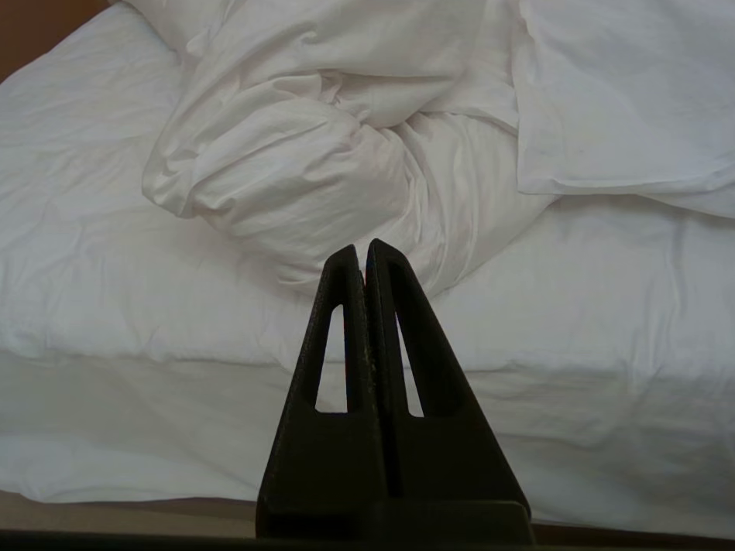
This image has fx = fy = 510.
For this image, determine the depth of the spot at pixel x=650, y=313.
Approx. 459 millimetres
Which is the more distant of the spot at pixel x=510, y=118 and the duvet roll located at x=302, y=176?
The spot at pixel x=510, y=118
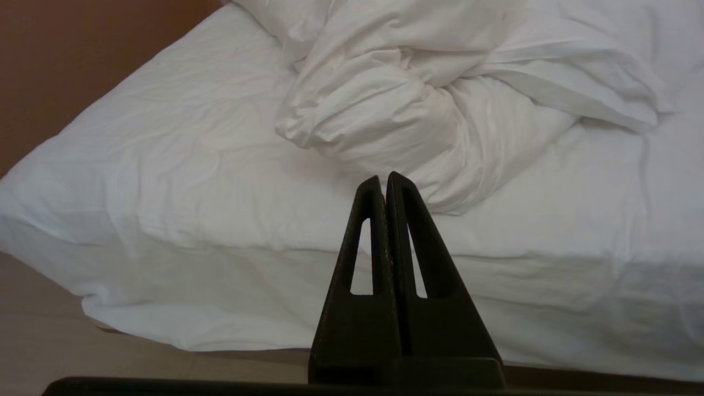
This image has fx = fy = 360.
For this image, determine the depth of the spot at pixel x=634, y=279.
Approx. 431 millimetres
Which is the more distant of the spot at pixel x=93, y=124 and the duvet located at x=417, y=109?
The spot at pixel x=93, y=124
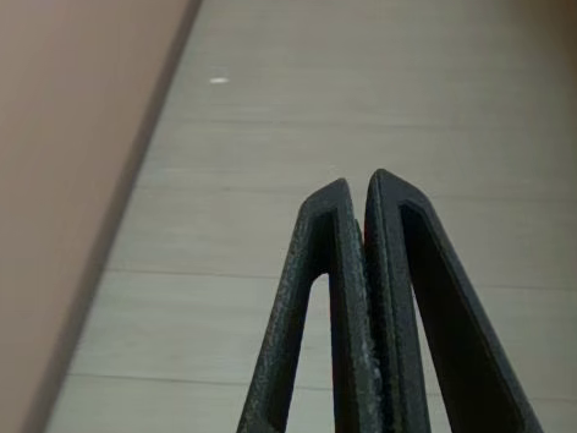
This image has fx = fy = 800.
For this image, determine the depth of the spot at pixel x=532, y=267.
Approx. 1197 millimetres
Which is the more distant of the spot at pixel x=117, y=299 and the spot at pixel x=182, y=432?
The spot at pixel x=117, y=299
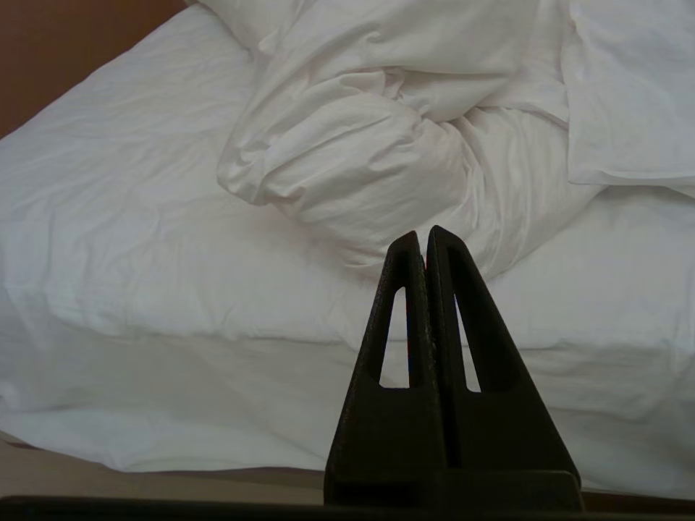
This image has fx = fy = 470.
For this image, determine the depth of the rumpled duvet located at x=382, y=137.
Approx. 359 millimetres
Which is the more distant of the spot at pixel x=444, y=132 and the spot at pixel x=353, y=123?
The spot at pixel x=444, y=132
